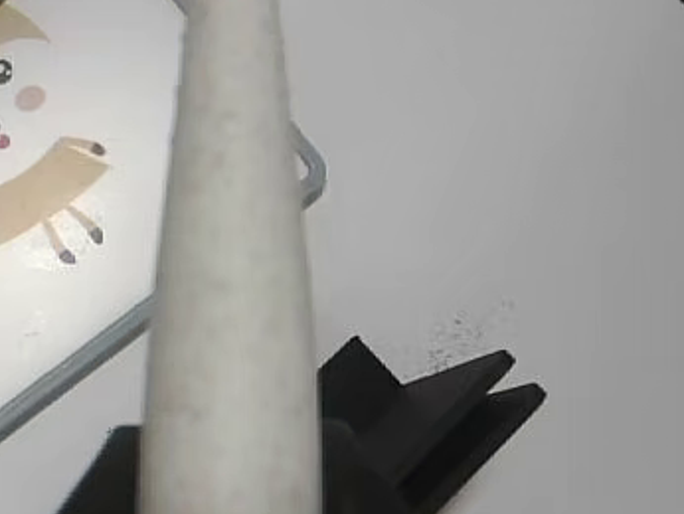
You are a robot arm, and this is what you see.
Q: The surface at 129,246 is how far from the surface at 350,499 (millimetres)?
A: 333 mm or so.
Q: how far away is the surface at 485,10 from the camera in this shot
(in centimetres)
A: Somewhere near 48.6 cm.
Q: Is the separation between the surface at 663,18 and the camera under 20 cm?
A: nope
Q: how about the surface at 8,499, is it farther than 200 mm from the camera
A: yep
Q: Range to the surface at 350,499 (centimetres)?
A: I'd estimate 9.8 cm.
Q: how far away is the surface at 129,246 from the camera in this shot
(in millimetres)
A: Around 417 mm.
